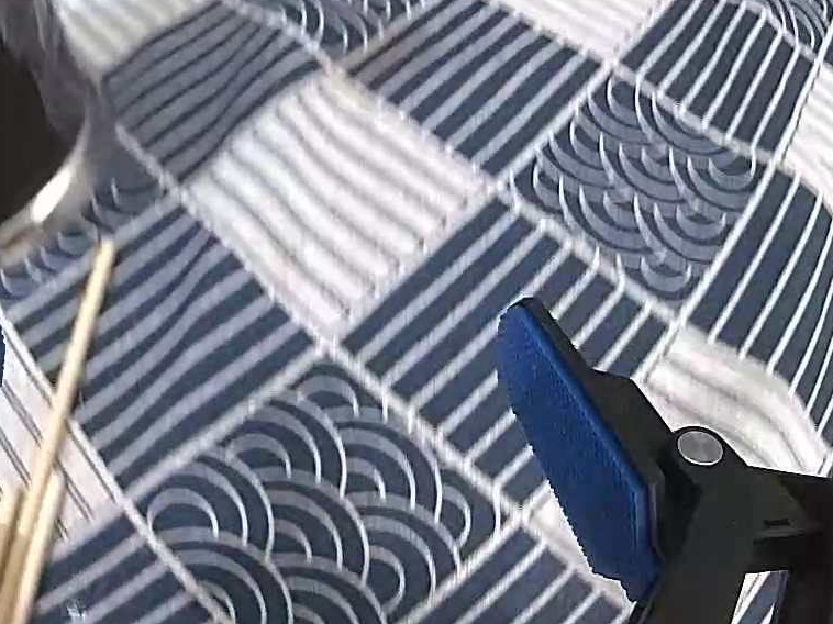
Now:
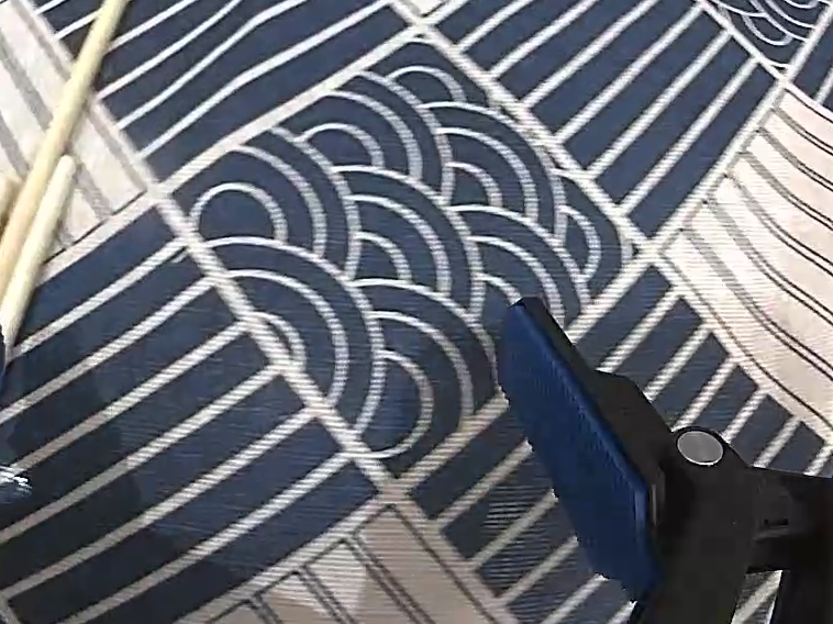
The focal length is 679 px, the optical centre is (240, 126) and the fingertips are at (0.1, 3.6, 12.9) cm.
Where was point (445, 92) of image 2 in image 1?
[347, 404]
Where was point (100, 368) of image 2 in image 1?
out of view
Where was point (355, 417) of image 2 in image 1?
out of view
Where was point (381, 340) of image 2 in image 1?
[293, 599]
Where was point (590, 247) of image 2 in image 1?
[466, 520]
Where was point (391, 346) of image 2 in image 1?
[300, 604]
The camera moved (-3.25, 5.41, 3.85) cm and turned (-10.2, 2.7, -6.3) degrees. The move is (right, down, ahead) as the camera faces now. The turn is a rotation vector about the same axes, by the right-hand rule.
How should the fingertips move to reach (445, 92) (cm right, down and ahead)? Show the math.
Match in image 1: (347, 404)
Lens distortion: too large to triangulate
Depth ≈ 14.8 cm
Right of the camera = (x − centre x) × depth ÷ focal length = (445 − 240) × 14.8 ÷ 679 = 4.5 cm
Down from the camera = (y − centre y) × depth ÷ focal length = (92 − 126) × 14.8 ÷ 679 = -0.7 cm
From the fingertips = (right, down, depth) − fingertips = (4.5, -0.7, 14.8) − (0.1, 3.6, 12.9) = (4.4, -4.3, 1.9) cm
Would closing now pinch that exact spot? no
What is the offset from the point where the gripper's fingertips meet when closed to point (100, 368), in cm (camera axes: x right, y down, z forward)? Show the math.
Match in image 1: out of view, so can't triangulate
Depth ≈ 12.3 cm
Right of the camera ≈ -2.7 cm
Down from the camera ≈ 4.7 cm
From the fingertips = (right, down, depth) − fingertips = (-2.7, 4.7, 12.3) − (0.1, 3.6, 12.9) = (-2.8, 1.1, -0.6) cm
Would closing now pinch that exact spot? maybe
